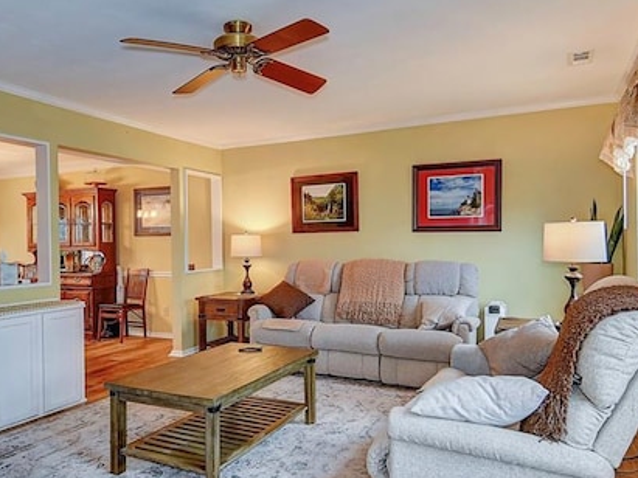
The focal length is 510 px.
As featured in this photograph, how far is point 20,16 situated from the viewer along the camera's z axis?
2623 millimetres

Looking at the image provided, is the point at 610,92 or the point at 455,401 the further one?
the point at 610,92

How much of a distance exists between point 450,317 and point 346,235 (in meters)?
1.58

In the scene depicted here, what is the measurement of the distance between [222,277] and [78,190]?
2561mm

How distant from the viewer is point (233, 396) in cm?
266

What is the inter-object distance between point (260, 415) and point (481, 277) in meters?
2.72

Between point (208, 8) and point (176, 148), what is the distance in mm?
3084

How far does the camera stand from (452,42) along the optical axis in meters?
3.21

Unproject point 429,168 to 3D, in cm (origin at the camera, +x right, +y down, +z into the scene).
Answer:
(110, -71, 525)

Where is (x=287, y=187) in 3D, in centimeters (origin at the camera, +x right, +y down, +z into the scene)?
(-37, -61, 597)

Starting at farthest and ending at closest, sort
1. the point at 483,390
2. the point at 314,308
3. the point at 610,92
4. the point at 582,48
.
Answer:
1. the point at 314,308
2. the point at 610,92
3. the point at 582,48
4. the point at 483,390

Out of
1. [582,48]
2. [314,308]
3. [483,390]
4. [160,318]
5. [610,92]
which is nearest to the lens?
[483,390]

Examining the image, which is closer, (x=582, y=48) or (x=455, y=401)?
(x=455, y=401)

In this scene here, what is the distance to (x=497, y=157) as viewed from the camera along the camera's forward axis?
16.4ft

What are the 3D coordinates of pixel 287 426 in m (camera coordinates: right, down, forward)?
(-0.22, 1.29, 3.51)

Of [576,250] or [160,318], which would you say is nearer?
[576,250]

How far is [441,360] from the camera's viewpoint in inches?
168

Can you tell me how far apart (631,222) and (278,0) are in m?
3.22

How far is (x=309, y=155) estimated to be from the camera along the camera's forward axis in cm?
585

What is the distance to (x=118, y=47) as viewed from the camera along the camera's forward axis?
3.09 meters

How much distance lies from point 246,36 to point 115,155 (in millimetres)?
2655

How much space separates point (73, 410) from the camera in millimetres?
3836

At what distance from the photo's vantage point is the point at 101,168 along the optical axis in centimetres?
706
